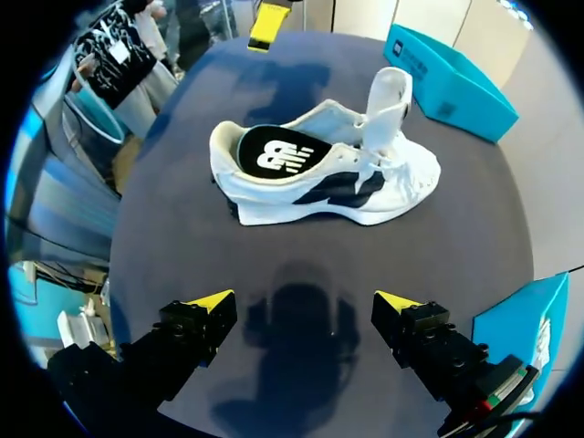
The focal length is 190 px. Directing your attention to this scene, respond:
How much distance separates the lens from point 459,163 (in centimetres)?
27.8

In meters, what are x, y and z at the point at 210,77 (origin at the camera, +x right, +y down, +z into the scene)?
(-0.257, -0.400, 0.359)

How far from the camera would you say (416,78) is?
0.982 ft

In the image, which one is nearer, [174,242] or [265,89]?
[174,242]

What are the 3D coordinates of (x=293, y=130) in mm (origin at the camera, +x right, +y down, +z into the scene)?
(-12, -96, 180)

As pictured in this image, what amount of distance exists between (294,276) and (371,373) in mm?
169

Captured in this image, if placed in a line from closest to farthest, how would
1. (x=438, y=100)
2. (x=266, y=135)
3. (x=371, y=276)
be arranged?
(x=266, y=135), (x=371, y=276), (x=438, y=100)

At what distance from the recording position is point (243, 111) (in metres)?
0.303

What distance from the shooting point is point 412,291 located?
0.213m

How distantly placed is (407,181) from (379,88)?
0.110 meters

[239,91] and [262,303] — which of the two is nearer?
[262,303]

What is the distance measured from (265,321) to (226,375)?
0.103 metres

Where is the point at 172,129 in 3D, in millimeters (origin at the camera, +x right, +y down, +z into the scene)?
(-282, -202, 298)

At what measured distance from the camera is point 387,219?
232 mm

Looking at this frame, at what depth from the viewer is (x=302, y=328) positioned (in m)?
0.202

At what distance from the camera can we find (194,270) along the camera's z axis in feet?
0.720

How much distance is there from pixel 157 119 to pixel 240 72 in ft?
0.790

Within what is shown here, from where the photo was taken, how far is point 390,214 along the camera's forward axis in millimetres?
225

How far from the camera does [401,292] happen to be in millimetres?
214

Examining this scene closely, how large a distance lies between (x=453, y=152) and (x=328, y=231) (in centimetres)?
31.8

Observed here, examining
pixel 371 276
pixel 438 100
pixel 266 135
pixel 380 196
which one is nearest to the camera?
pixel 266 135

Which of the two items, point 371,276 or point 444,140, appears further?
point 444,140

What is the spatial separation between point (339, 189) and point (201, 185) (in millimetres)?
206
